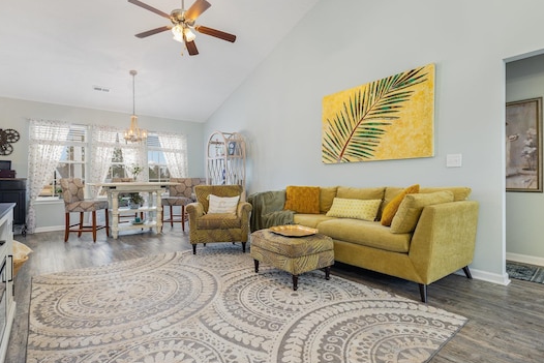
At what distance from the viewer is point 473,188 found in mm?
2945

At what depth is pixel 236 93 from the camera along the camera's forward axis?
6.14 meters

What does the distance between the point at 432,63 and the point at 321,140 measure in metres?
1.70

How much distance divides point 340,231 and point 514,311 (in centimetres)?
139

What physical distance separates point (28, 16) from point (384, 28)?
4446 millimetres

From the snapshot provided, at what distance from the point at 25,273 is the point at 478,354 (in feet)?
12.8

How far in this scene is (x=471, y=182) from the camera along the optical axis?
2963mm

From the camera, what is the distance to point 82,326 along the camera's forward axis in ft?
6.12

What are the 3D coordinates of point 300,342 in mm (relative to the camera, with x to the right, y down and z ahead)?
(165, 961, 1730)

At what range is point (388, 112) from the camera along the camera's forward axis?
11.6 feet

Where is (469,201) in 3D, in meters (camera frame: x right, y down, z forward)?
(1.82, 0.18, 2.78)

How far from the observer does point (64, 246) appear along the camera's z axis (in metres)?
4.00

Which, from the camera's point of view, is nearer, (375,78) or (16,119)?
(375,78)

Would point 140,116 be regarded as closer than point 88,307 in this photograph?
No

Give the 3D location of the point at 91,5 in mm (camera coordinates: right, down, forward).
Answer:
(-2284, -2220, 3527)

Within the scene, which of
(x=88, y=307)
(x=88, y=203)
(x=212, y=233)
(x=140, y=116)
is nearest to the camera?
(x=88, y=307)

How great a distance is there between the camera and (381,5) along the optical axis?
3658 mm

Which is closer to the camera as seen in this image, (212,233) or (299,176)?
(212,233)

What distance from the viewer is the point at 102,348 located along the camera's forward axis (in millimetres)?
1634

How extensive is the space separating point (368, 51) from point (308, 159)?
67.2 inches

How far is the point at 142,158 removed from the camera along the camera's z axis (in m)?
6.45

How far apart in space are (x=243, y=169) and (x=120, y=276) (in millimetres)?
3367

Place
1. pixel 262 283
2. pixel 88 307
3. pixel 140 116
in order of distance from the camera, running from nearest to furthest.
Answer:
pixel 88 307
pixel 262 283
pixel 140 116
